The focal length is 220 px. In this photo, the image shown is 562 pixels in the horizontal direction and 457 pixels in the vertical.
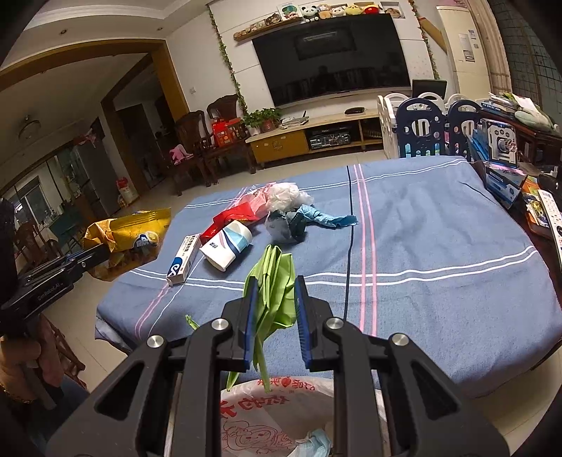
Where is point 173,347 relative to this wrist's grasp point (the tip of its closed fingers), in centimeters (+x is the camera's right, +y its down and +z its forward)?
(-4.0, 0.7, -6.6)

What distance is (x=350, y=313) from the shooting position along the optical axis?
228 millimetres

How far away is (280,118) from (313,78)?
2.142 ft

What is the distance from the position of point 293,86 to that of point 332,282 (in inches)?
101.61

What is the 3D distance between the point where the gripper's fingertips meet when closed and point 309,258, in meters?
0.21

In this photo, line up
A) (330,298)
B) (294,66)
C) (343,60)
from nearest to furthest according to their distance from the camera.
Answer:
(330,298)
(343,60)
(294,66)

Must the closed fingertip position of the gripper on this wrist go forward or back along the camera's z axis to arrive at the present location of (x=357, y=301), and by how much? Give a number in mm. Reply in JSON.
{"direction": "forward", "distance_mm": 109}

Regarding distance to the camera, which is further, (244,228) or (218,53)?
(218,53)

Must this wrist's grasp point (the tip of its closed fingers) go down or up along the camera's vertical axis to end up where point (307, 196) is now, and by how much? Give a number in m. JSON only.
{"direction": "up", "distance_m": 0.098}

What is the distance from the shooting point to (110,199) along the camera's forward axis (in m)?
3.52

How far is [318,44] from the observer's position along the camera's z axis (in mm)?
1763

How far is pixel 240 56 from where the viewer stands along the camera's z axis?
204.6 cm

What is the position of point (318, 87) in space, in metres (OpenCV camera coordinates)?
(0.460, -1.640, 2.100)

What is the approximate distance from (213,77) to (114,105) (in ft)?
8.93

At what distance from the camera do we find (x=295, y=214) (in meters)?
0.36

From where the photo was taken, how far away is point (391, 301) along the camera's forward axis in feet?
0.72

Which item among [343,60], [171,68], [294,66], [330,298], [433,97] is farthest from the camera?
[171,68]

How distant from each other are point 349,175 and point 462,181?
296 millimetres

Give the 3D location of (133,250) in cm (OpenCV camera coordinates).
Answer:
(-15.7, 2.4, 19.5)

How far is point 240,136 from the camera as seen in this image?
234.6cm

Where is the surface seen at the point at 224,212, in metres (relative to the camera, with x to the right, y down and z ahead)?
(-0.109, -0.032, 0.430)

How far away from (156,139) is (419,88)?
518.2 centimetres

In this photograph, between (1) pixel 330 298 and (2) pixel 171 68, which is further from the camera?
(2) pixel 171 68

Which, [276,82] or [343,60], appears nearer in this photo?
[343,60]

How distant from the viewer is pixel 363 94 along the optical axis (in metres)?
2.01

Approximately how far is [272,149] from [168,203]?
1.59 metres

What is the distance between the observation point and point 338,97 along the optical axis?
212.7 centimetres
